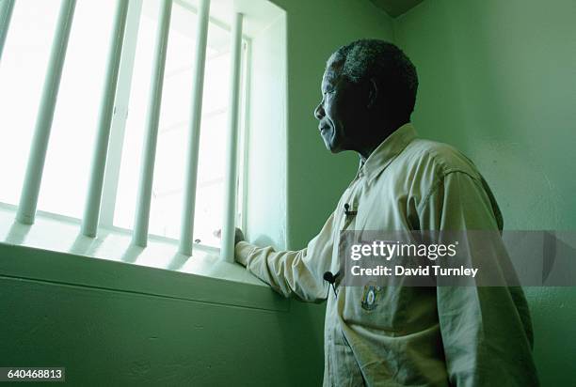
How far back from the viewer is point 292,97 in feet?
5.34

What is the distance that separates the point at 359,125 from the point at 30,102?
0.95 meters

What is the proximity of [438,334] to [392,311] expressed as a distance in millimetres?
90

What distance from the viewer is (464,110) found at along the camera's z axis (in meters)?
1.72

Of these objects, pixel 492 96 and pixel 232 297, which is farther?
pixel 492 96

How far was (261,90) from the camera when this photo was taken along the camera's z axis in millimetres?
1733

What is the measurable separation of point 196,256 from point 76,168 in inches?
17.8

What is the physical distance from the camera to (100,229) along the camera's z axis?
126cm

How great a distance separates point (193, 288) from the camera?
114 cm

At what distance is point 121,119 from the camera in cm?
144

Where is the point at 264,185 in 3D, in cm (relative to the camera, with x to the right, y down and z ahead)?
(-8, -3, 157)

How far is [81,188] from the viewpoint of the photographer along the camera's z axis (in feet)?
4.39

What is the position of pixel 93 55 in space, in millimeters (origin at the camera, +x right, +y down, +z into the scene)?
(-650, -461, 1486)

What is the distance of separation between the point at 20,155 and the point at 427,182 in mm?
1091

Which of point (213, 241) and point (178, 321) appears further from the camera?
point (213, 241)

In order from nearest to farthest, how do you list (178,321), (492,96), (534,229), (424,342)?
(424,342) → (178,321) → (534,229) → (492,96)

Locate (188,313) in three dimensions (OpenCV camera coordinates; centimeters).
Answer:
(-25, 30, 111)

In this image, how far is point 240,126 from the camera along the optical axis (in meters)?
1.72

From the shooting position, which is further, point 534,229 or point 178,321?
point 534,229

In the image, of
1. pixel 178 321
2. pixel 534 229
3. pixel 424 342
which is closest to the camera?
pixel 424 342

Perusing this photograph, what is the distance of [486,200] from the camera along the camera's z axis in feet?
2.78

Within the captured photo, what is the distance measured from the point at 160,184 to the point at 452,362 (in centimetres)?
112

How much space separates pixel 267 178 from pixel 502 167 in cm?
81
